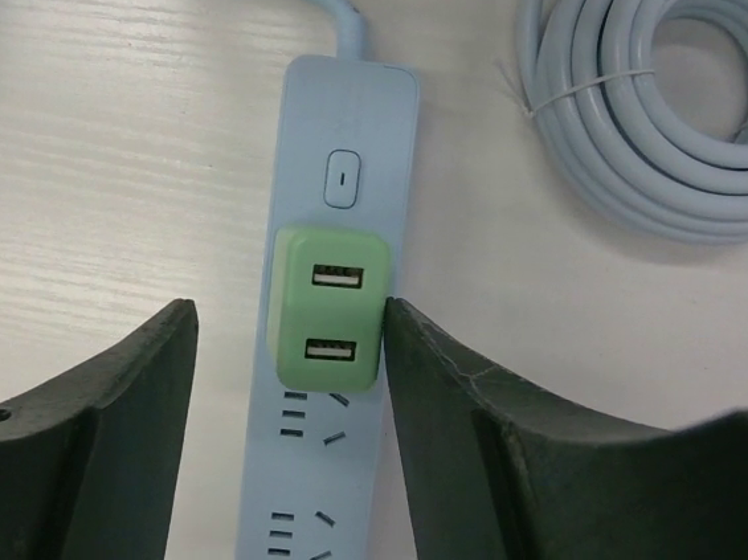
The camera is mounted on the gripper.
- In the photo, does the socket strip at (348, 123) appear to the left of the hand?
[A] No [B] Yes
- A
- What's the remaining forward stroke to the socket strip at (348, 123)?
[A] 2.5 in [B] 4.6 in [C] 0.7 in [D] 1.3 in
- A
- Report the depth value at the plug at (326, 309).
[A] 5.4 in [B] 10.3 in [C] 19.7 in
- A
- side-to-side offset of the plug at (326, 309) from fingertips
- right 0.4 in
